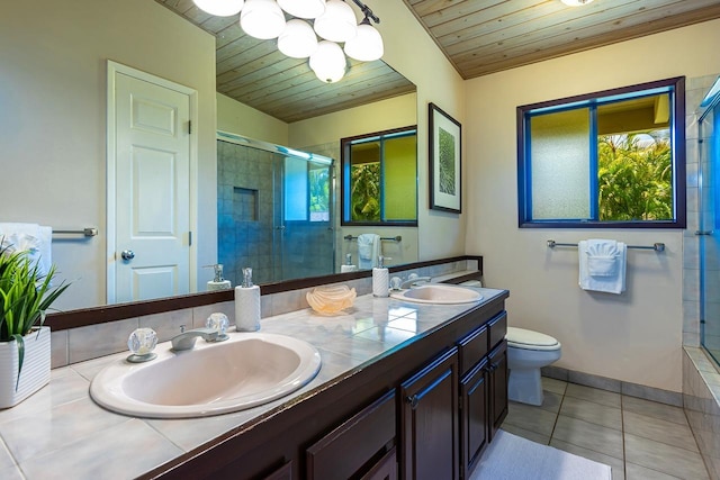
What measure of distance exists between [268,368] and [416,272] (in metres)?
1.47

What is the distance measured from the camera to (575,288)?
2.62m

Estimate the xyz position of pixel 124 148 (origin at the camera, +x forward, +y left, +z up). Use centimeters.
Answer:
(94, 63, 24)

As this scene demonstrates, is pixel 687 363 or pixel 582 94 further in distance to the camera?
pixel 582 94

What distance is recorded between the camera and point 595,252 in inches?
96.1

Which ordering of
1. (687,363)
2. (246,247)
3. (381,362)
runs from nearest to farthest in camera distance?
(381,362), (246,247), (687,363)

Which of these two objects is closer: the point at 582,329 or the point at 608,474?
the point at 608,474

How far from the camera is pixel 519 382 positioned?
7.64 feet

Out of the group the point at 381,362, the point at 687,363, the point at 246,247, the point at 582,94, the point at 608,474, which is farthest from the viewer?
the point at 582,94

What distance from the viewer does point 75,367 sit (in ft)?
2.68

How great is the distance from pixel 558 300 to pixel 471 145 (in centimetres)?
144

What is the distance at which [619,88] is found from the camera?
2.45 metres

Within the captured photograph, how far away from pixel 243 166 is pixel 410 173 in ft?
4.16

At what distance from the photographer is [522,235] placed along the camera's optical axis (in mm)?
2832

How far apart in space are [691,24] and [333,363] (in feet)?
10.0

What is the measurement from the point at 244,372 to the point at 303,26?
139 centimetres

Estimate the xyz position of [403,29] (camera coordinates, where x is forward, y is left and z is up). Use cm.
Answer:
(219, -27, 130)

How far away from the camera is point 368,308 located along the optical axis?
4.89ft

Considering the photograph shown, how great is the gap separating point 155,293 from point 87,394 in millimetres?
358

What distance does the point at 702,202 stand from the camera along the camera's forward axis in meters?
2.18

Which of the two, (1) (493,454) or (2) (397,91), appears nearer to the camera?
(1) (493,454)

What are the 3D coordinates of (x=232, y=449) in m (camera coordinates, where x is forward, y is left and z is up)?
(0.54, 0.19, -0.32)

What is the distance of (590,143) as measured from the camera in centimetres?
264
